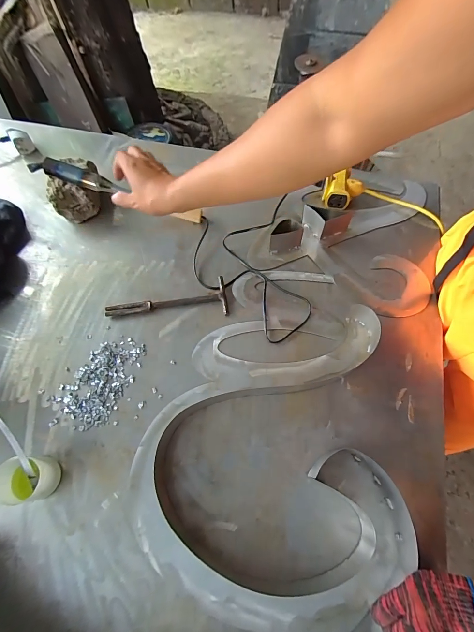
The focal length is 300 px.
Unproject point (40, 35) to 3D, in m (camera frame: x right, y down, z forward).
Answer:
(-0.691, -0.977, 1.238)

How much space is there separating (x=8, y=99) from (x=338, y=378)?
1.709 m

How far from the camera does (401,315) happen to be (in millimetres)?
549

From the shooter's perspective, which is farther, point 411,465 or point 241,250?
point 241,250

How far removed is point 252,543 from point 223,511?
61 millimetres

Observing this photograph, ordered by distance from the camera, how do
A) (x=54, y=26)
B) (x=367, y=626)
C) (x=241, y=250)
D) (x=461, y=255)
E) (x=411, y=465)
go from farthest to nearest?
(x=54, y=26)
(x=241, y=250)
(x=461, y=255)
(x=411, y=465)
(x=367, y=626)

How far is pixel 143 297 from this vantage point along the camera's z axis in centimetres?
59.0

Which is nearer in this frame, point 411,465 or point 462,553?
point 411,465

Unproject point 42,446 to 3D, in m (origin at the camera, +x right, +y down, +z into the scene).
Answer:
(-0.315, 0.218, 0.478)

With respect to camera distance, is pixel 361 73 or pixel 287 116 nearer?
pixel 361 73

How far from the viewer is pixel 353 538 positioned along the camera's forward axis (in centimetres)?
38.3

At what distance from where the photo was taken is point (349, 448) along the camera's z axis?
0.444 meters

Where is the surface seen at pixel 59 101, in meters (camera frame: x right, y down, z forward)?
(-0.713, -0.851, 1.378)

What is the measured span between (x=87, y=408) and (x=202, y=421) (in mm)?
199

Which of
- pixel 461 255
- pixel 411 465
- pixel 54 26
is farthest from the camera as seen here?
pixel 54 26

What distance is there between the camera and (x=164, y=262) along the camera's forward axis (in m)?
0.635

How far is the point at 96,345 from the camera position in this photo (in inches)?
21.67

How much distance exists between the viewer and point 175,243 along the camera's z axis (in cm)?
65.0

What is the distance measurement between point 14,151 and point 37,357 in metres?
0.523

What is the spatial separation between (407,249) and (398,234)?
0.039 metres

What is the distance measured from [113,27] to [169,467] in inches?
63.03

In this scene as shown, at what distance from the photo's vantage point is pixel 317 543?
0.387m

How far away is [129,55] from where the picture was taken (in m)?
1.389
